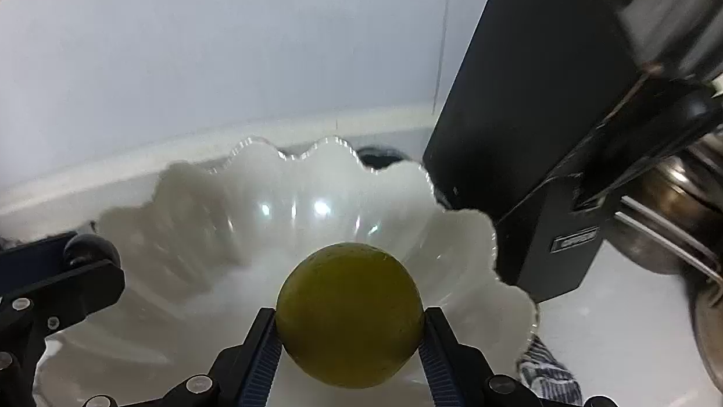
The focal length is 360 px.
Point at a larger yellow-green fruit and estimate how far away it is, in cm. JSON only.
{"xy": [349, 308], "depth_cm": 9.8}
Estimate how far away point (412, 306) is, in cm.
10.2
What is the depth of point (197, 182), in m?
0.25
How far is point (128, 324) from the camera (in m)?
0.20
